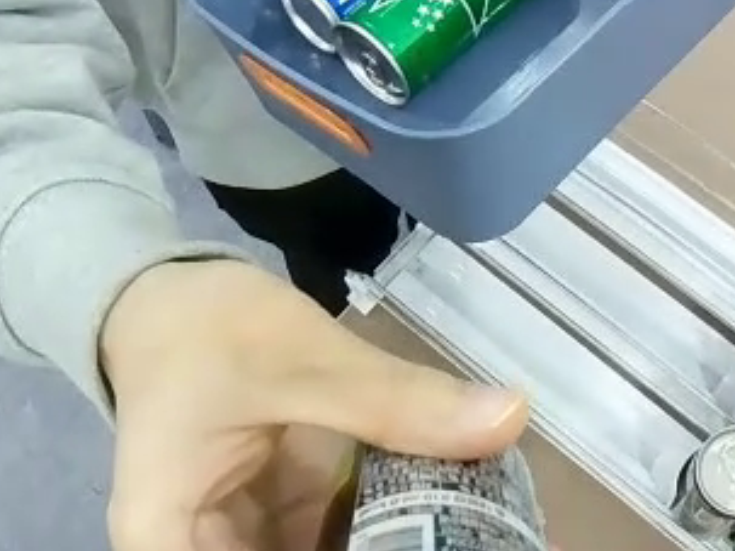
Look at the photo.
Input: What depth does the camera see the spot at column 469, row 54 at?
Output: about 43.0 cm
Input: which of the spot at column 350, row 370 and the spot at column 202, row 224 does the camera see from farther away
Output: the spot at column 202, row 224
Input: How far off is the spot at column 187, row 355 from whoever took this picture?
Output: about 22.8 cm
